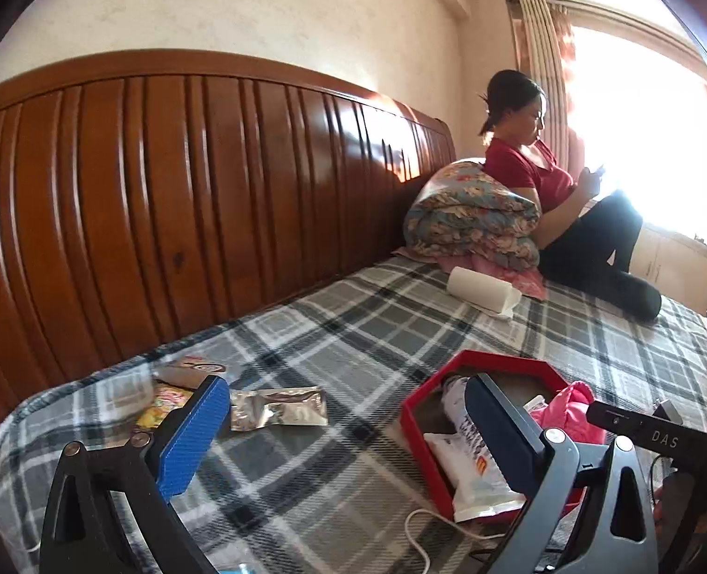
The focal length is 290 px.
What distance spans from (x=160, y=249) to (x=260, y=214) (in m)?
0.214

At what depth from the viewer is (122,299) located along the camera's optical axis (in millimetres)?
349

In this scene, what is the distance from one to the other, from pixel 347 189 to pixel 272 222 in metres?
0.255

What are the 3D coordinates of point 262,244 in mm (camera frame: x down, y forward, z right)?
(-87, 562, -186)

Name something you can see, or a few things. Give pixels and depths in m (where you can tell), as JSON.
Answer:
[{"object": "wooden headboard", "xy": [170, 205], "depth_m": 0.389}, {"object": "red hexagonal box", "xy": [415, 396], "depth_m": 0.359}, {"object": "white bottle", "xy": [463, 429], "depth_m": 0.288}, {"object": "seated person", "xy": [566, 191]}, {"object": "floral quilt", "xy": [473, 215], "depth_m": 0.749}, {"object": "white cable", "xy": [407, 530]}]

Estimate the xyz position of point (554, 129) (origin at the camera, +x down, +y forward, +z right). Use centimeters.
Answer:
(-111.0, 142.4, 141.4)

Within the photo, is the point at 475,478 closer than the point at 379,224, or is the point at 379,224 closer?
the point at 475,478

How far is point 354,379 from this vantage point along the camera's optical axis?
42.8 cm

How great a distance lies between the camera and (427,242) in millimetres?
868

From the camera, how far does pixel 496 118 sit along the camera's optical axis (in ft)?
2.661

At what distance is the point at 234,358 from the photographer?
444 mm

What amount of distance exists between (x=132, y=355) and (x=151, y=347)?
4.1 centimetres

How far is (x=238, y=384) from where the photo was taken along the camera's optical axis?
396mm

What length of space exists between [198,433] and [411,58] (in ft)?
5.251

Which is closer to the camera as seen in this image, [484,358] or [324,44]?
[484,358]

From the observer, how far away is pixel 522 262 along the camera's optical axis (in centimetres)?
75.2

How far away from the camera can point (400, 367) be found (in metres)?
0.458
